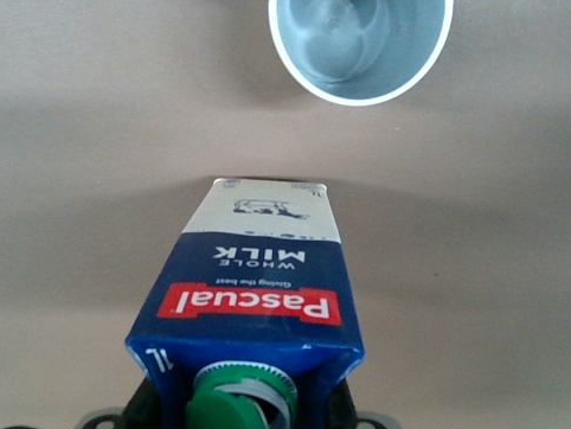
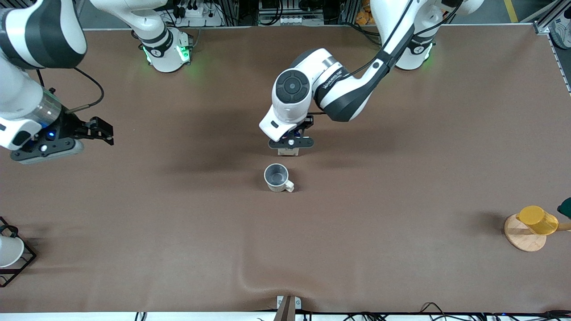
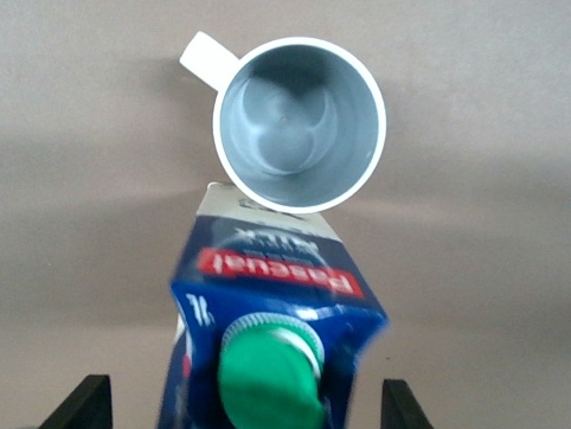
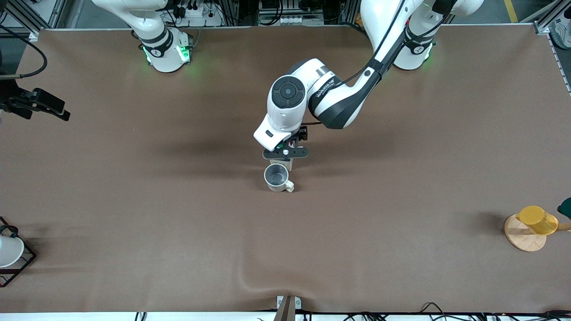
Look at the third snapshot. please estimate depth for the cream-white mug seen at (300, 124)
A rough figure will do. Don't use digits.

Thirty-one centimetres.

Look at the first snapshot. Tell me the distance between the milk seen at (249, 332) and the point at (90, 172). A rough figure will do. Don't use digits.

Twenty-four centimetres.

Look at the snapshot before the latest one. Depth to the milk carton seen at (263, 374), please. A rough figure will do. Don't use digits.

Thirteen centimetres.

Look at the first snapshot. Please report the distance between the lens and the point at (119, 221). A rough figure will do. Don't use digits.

Thirty-four centimetres.

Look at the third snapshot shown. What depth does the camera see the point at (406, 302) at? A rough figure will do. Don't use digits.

Thirty-five centimetres.

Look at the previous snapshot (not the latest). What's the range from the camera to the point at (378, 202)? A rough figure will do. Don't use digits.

Thirty-three centimetres.

